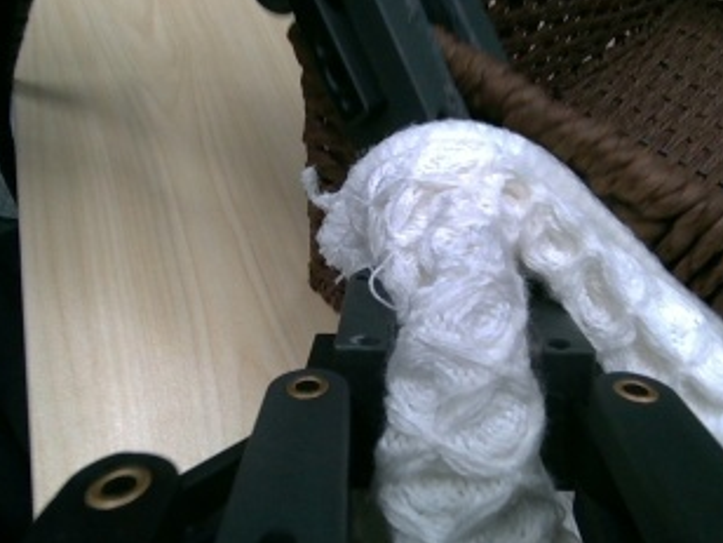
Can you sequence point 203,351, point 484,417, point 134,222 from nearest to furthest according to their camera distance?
point 484,417 → point 203,351 → point 134,222

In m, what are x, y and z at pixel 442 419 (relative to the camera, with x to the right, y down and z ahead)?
(0.011, 0.020, 0.070)

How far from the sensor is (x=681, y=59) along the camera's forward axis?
1.019 ft

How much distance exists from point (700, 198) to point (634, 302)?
1.9 centimetres

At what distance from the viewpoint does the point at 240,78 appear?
27.8cm

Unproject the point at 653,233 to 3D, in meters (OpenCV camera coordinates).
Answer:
(0.049, -0.006, 0.083)

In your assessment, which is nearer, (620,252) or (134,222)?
(620,252)

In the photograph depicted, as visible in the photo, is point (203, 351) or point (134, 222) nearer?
point (203, 351)

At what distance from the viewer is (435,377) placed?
0.232ft

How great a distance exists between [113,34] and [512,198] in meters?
0.298

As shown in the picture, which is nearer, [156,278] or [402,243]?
[402,243]

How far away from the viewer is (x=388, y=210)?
8.2 centimetres

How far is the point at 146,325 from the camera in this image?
0.192 m

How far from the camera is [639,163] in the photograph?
0.079 meters

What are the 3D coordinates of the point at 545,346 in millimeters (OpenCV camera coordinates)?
(27, 11, 73)

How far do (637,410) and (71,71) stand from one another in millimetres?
305

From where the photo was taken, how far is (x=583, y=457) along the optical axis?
0.069 meters

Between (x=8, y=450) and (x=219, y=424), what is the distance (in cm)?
12.7

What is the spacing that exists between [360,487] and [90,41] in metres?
0.306

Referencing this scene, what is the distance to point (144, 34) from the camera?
29.6 cm

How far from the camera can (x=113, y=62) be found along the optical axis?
279mm

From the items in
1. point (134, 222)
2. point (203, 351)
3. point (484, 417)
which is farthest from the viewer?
point (134, 222)

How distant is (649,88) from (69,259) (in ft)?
1.037
